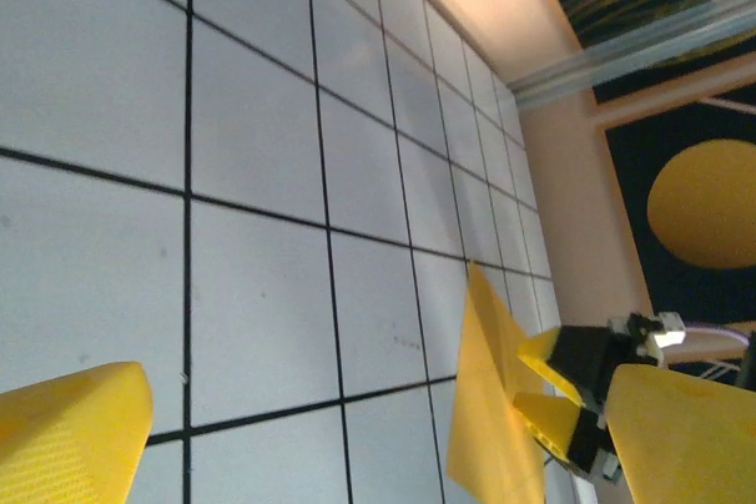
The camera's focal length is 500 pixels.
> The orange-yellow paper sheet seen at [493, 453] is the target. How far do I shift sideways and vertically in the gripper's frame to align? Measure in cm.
You'd move 10.0 cm right and 29.5 cm down.
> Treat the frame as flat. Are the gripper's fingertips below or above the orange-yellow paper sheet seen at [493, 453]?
The gripper's fingertips appear above the orange-yellow paper sheet seen at [493, 453] in the frame.
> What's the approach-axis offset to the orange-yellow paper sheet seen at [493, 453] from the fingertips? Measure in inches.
Around 8.2 in forward.
